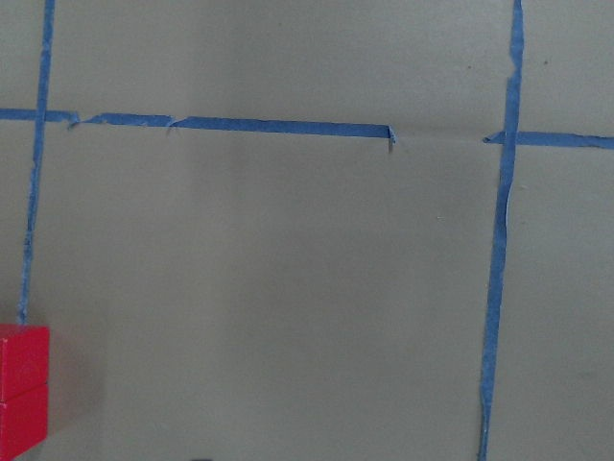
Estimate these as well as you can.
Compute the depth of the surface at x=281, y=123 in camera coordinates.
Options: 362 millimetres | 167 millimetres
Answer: 362 millimetres
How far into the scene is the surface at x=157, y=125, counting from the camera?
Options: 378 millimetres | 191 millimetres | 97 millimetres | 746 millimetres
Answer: 378 millimetres
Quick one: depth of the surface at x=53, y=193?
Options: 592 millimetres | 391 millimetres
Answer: 391 millimetres
